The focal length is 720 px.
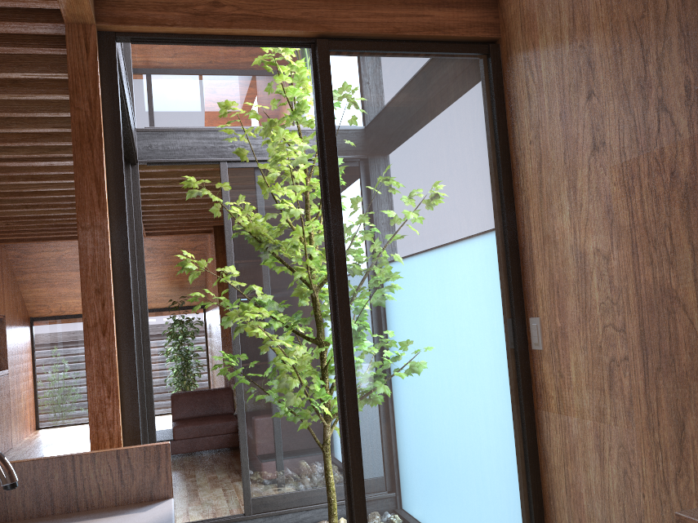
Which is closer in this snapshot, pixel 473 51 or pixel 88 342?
pixel 88 342

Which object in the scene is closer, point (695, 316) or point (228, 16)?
point (695, 316)

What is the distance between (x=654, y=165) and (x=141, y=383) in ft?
11.0

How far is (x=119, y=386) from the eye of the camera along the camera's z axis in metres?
2.54

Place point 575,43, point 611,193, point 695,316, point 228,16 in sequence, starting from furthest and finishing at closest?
point 228,16, point 575,43, point 611,193, point 695,316

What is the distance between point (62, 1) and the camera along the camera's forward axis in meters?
2.39

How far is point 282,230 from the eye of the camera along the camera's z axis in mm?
3752

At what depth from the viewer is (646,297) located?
214cm

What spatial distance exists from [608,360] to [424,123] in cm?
116

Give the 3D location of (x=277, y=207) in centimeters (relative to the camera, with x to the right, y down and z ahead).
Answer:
(-36, -27, 366)

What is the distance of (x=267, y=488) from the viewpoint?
15.2 feet

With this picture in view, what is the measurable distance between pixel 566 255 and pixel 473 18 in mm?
1073

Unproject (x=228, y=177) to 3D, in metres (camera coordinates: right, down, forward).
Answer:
(-0.79, -0.55, 4.76)

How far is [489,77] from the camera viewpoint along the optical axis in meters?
2.97

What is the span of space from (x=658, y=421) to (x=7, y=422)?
26.6 feet

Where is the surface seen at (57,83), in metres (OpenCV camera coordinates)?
(-1.30, -0.79, 3.30)

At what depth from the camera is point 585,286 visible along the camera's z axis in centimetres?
246

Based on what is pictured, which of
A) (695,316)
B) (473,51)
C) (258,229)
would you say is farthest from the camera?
(258,229)

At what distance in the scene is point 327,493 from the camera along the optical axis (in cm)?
370

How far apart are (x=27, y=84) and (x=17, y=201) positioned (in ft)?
9.08

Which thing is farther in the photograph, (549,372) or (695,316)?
(549,372)

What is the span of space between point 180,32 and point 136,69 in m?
2.16

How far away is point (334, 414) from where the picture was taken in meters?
3.75
